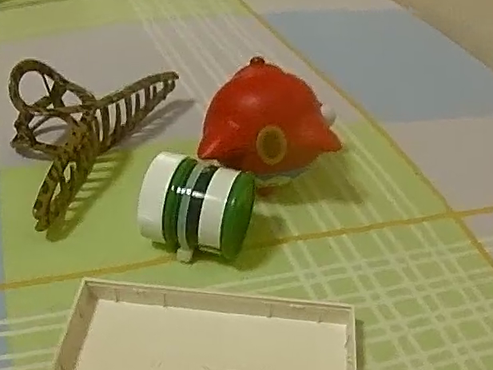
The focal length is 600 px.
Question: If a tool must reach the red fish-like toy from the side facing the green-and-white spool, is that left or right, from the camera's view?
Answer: left

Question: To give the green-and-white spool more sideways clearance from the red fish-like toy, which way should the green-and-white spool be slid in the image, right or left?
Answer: left

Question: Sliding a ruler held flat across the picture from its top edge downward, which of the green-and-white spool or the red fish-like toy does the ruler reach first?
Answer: the red fish-like toy

